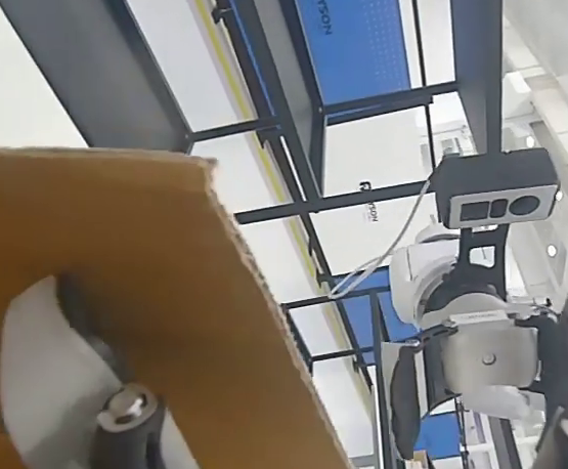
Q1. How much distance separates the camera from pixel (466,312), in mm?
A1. roughly 290 millimeters

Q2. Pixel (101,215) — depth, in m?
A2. roughly 0.091 meters

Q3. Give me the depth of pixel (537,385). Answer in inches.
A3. roughly 10.7 inches

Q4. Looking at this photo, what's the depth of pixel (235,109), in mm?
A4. roughly 3119 millimeters

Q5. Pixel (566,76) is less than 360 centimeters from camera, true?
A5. no

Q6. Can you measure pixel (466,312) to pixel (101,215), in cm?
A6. roughly 25.1 centimeters

